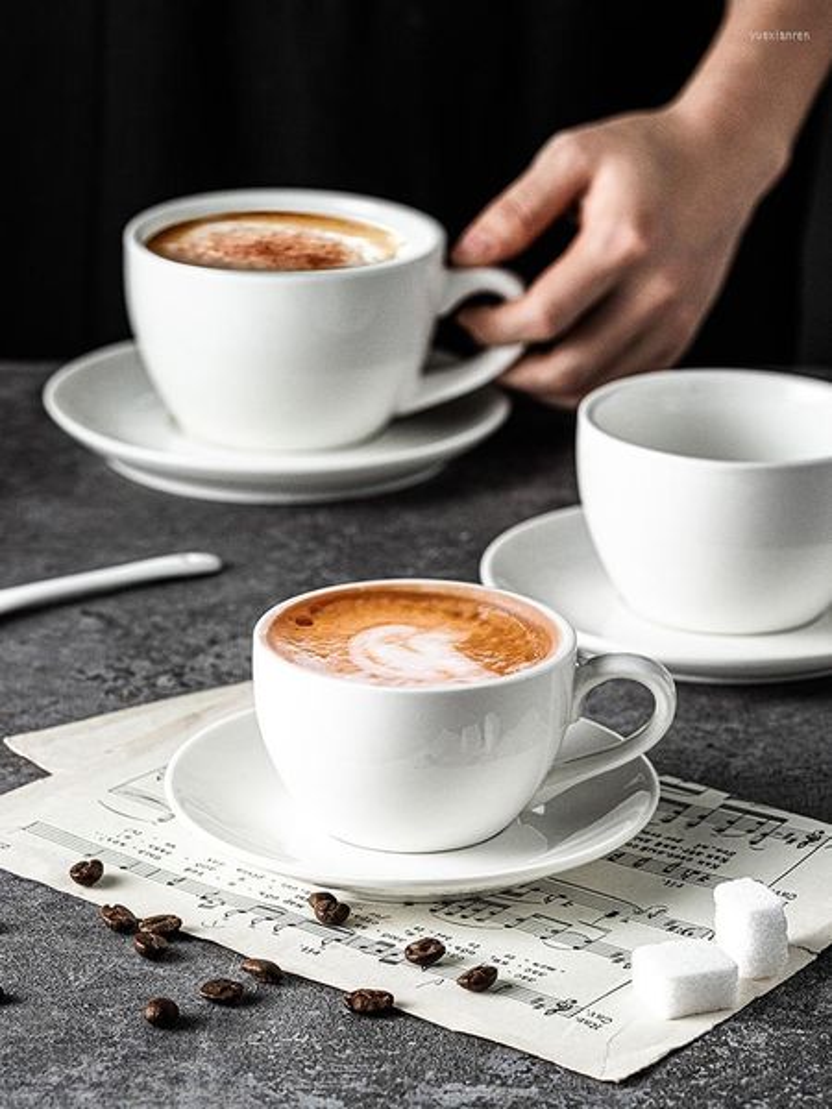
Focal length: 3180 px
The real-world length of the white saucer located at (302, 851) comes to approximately 13.3cm.
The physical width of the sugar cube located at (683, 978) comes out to 2.0cm.
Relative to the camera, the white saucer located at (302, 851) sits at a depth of 90.1cm.
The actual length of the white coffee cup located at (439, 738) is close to 11.4cm.
